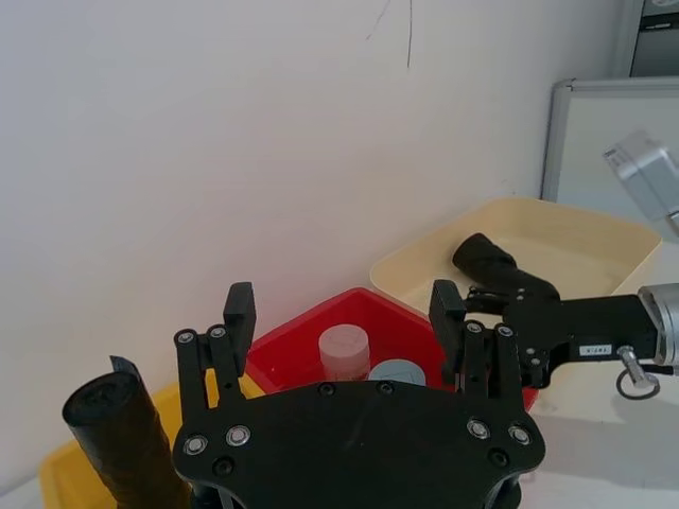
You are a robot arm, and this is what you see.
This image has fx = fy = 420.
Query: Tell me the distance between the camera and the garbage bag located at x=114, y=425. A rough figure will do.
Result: 10 inches
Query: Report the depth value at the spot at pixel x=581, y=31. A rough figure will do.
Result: 33 inches
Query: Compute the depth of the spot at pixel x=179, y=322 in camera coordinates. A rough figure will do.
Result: 18 inches
